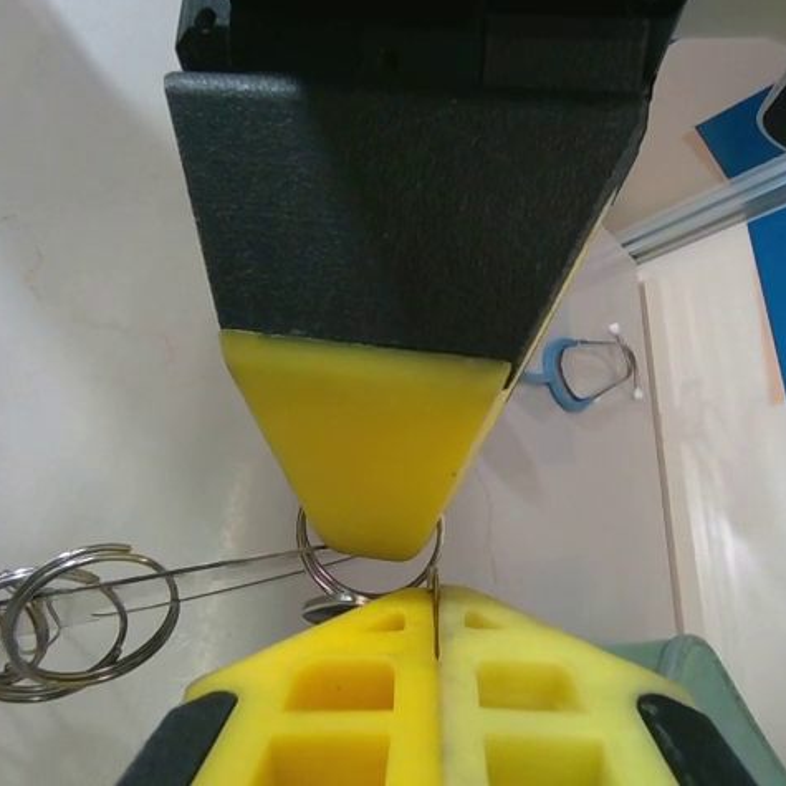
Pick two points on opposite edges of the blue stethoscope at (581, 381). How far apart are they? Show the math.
Actual size ≈ 6.6 cm
Opposite edges: (572, 339), (587, 406)
Size in pixels = √((587 - 572)² + (406 - 339)²) = 69 px
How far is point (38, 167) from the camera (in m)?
0.28
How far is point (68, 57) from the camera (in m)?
0.30
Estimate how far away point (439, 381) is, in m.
0.07
